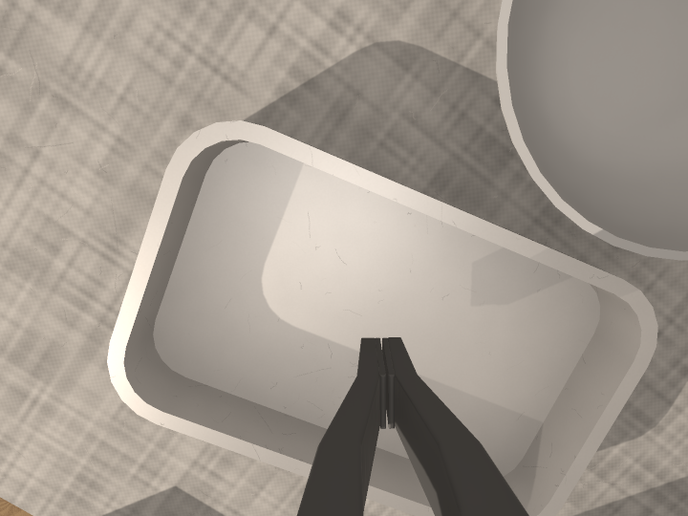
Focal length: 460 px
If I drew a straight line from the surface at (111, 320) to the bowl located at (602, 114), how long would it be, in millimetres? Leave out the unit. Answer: 220
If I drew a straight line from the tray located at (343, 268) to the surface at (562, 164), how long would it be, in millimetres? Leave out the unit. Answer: 93
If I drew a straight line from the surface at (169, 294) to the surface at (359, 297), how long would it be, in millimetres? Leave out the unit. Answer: 81
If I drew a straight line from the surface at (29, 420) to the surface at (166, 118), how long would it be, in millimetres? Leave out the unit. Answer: 153
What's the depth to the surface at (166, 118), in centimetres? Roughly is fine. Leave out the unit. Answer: 18
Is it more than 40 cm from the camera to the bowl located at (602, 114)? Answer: No
